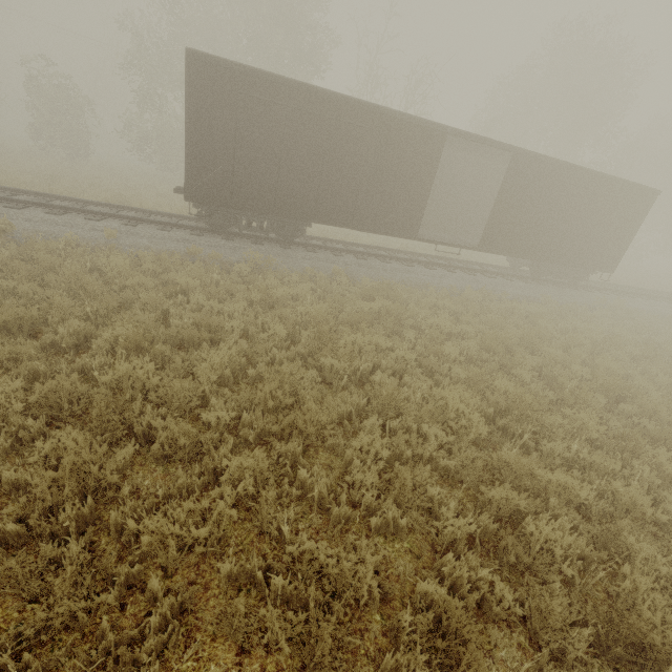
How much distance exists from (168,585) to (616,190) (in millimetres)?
18717

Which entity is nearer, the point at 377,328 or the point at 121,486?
the point at 121,486

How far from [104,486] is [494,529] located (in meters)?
4.25

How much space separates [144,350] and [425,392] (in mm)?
4984

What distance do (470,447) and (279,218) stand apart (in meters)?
9.53

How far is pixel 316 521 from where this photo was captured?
146 inches

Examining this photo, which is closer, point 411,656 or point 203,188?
point 411,656

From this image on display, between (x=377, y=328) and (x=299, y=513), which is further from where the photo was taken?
(x=377, y=328)

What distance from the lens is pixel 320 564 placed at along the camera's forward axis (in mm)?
3094

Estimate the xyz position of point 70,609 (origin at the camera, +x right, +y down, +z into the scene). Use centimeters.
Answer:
(-204, 211, 259)

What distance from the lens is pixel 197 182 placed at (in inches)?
392

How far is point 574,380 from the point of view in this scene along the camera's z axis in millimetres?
7602

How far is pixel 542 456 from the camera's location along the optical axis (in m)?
5.34

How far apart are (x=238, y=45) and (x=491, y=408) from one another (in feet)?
93.3

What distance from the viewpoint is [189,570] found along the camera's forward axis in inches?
123

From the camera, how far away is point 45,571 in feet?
9.48

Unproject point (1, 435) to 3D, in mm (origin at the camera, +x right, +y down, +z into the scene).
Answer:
(-3680, 1092, 3697)

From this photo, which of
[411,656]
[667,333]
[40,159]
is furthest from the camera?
[40,159]

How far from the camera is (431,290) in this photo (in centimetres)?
1166

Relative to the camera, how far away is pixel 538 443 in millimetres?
5930

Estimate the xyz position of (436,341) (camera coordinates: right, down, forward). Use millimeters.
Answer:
(2471, 142, 8281)

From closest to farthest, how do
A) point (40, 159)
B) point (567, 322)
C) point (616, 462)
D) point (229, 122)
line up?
point (616, 462), point (229, 122), point (567, 322), point (40, 159)
